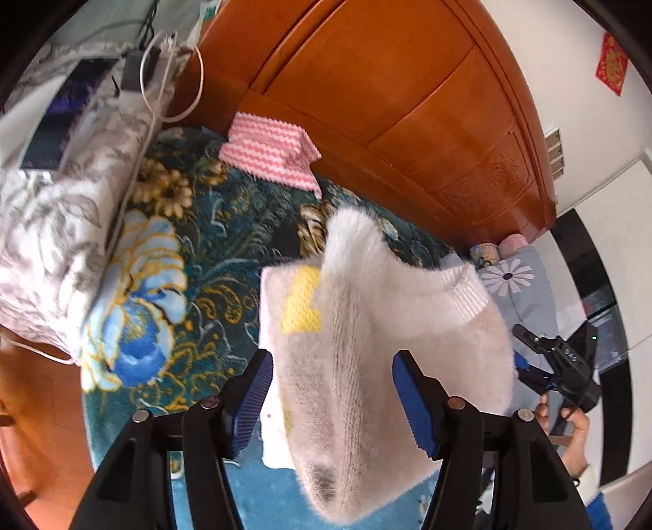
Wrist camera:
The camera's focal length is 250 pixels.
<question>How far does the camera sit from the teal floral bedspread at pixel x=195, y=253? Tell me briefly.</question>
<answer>Its depth is about 281 mm.</answer>
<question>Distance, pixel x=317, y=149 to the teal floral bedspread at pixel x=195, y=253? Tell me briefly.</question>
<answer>About 359 mm apart.</answer>
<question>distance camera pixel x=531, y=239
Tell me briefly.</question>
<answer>Close to 1074 mm.</answer>
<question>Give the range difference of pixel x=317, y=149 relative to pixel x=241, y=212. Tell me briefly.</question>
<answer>It's 132 mm farther away.</answer>
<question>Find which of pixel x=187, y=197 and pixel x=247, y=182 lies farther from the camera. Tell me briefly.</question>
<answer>Pixel x=247, y=182 is farther.</answer>
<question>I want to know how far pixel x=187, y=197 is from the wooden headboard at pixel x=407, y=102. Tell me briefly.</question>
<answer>Straight line: 446 mm.</answer>
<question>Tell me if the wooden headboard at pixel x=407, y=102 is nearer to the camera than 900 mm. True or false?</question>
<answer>True.</answer>
